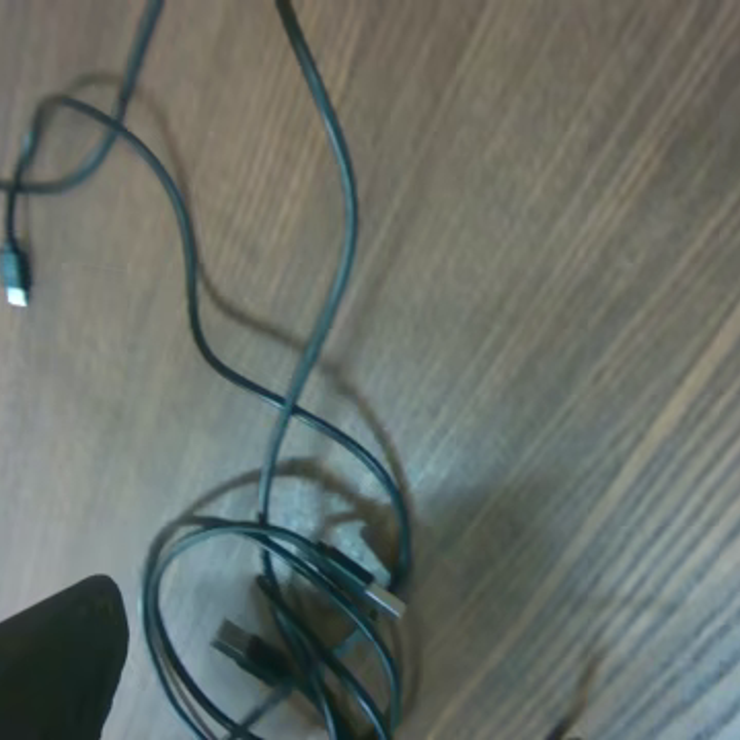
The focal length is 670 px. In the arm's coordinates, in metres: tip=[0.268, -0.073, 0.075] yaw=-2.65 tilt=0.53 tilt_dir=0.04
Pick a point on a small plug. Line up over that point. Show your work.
Small plug: at (15, 270)
Spot straight below the gripper: (608, 443)
Offset right in the picture ≈ -0.250 m
Offset up in the picture ≈ 0.035 m
Picture right, in the arm's axes = (cos(yaw), sin(yaw)) = (cos(-2.65), sin(-2.65)) = (-0.882, -0.472)
Picture up, in the arm's axes = (-sin(yaw), cos(yaw)) = (0.472, -0.882)
Move = offset right × picture right + offset up × picture up = -0.250 × (-0.882, -0.472) + 0.035 × (0.472, -0.882) = (0.237, 0.087) m
New position = tip + move = (0.268, -0.073) + (0.237, 0.087) = (0.505, 0.014) m
Length of the move = √(0.237² + 0.087²) = 0.252 m
Lined up already (within 0.02 m)? 0.252 ≥ 0.02, so no
